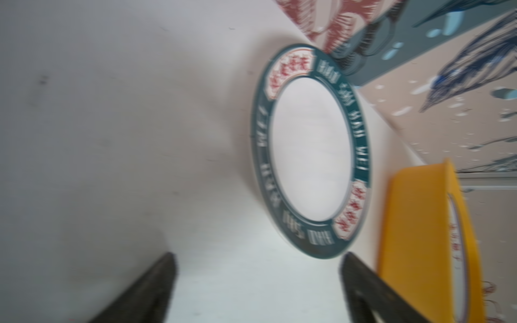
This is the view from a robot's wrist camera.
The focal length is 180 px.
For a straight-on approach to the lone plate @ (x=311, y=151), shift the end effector 53 millimetres right and 15 millimetres up.
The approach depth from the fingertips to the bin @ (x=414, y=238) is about 99 millimetres.
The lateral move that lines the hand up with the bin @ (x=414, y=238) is 201 millimetres right.
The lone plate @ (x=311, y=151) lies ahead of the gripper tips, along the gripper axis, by 96 millimetres.
